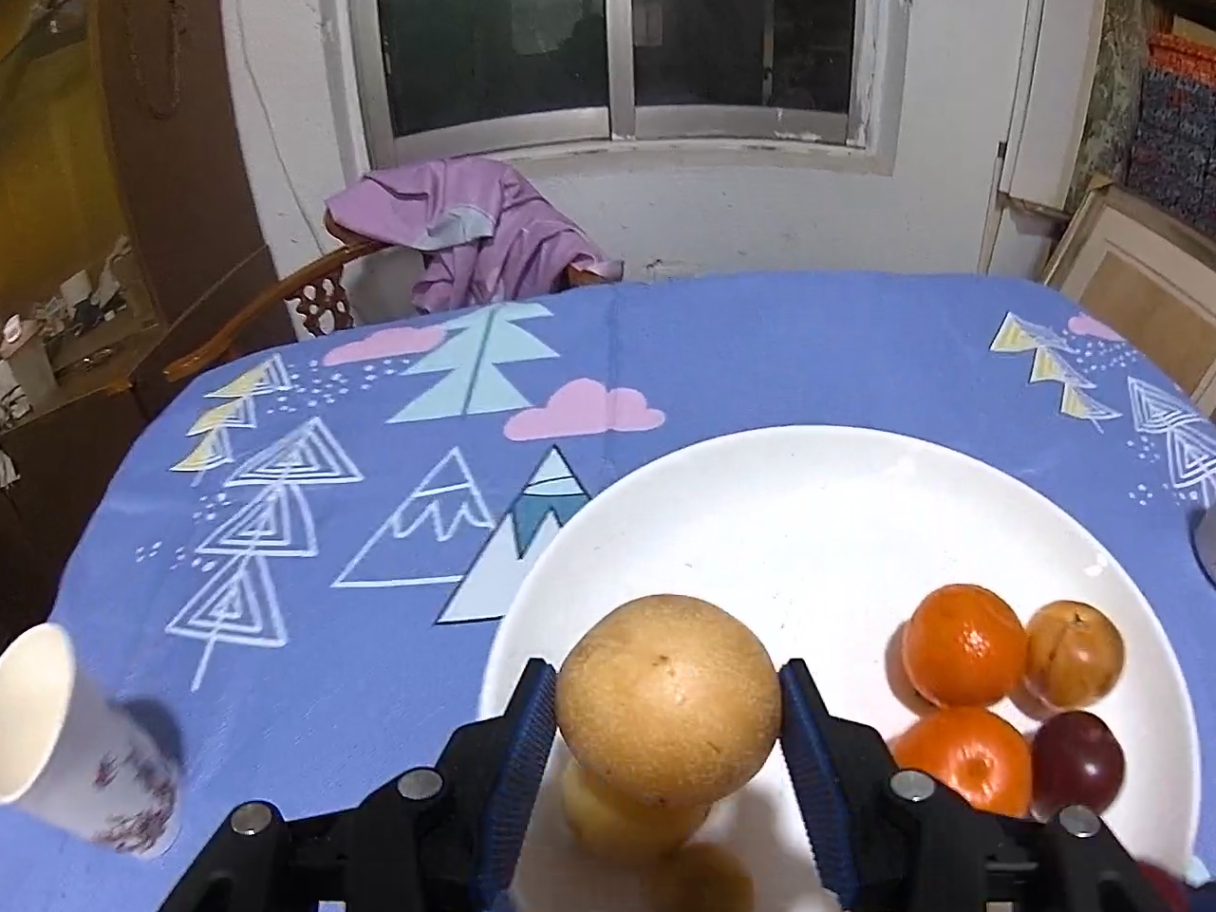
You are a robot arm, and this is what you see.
Which direction, right or left as seen by the camera, moves the orange fruit located at [965, 746] horizontally farther from the tan round fruit located at [670, 686]? Format: JSON Answer: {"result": "right"}
If the robot clears objects from left to right in the image, which does it pick first, the tan round fruit located at [670, 686] or the orange fruit located at [965, 746]? Format: JSON Answer: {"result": "the tan round fruit"}
